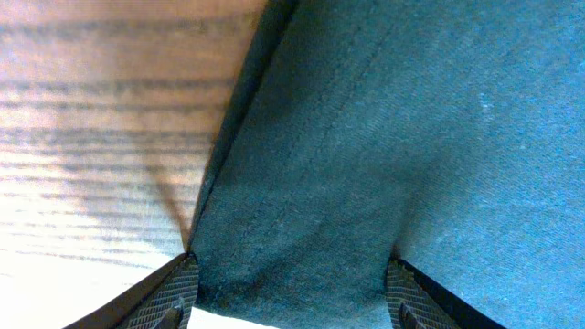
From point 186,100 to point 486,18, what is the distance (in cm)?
6.8

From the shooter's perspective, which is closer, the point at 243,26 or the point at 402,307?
the point at 243,26

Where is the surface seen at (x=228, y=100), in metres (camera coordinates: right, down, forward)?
(-0.015, -0.015, 0.070)

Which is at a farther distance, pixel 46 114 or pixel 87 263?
pixel 87 263

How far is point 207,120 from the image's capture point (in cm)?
7.2

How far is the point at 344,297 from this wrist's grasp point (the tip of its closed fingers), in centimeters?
2.2

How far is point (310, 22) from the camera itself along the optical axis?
61mm

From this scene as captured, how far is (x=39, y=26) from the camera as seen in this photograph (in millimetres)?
60

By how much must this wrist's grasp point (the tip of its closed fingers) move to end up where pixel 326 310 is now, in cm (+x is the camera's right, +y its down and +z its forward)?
(1.3, 1.7, 0.8)

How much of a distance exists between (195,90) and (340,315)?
0.089 m

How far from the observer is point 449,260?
0.313ft

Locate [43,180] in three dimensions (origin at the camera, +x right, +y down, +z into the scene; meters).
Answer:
(-0.068, 0.004, 0.080)

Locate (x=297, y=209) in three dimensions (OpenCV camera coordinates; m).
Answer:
(0.001, 0.013, 0.084)

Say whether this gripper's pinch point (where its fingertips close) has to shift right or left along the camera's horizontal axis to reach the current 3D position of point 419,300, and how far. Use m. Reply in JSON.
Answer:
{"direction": "right", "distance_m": 0.032}

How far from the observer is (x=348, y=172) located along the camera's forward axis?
0.079 metres

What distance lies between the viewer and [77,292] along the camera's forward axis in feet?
0.343

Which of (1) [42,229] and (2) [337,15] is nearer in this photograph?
(2) [337,15]

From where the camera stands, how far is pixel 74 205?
0.084 metres

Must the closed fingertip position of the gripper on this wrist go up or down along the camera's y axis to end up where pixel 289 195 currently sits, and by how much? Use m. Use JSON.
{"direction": "up", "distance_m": 0.026}

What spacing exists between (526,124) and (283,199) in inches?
2.56

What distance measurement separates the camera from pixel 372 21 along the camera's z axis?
61 mm

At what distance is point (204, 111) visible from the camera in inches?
2.79

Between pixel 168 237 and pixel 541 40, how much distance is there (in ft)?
0.356

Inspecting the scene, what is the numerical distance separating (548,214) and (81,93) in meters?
0.131
